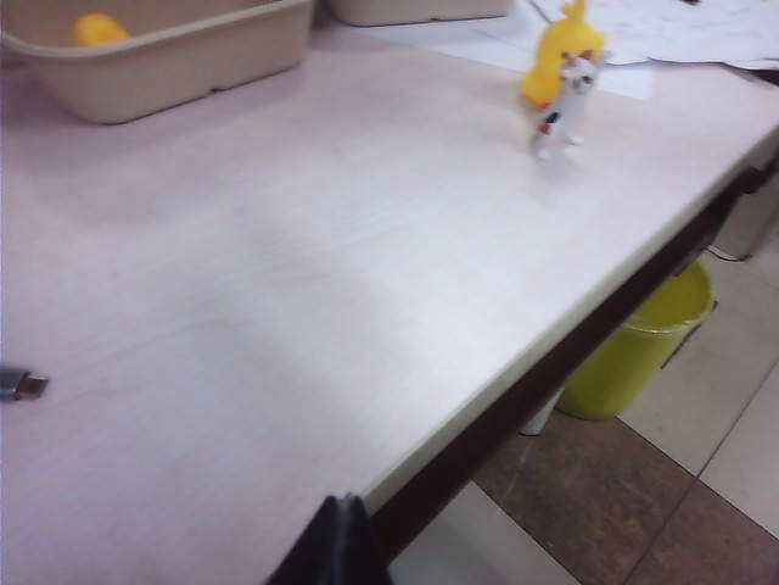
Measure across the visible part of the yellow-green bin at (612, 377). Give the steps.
Actual size ≈ 32.4 cm
Opposite edges: (575, 414), (709, 280)
Apparent size = √((709 - 575)² + (414 - 280)²) = 190 px
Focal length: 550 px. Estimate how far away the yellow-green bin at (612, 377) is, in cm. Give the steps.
Depth = focal length · actual size / apparent size = 550 · 32.4 / 190 = 93.8 cm
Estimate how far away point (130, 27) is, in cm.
35.8
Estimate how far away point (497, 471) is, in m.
0.948
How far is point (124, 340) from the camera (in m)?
0.212
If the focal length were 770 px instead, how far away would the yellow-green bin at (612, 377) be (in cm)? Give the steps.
Depth = focal length · actual size / apparent size = 770 · 32.4 / 190 = 131.3 cm
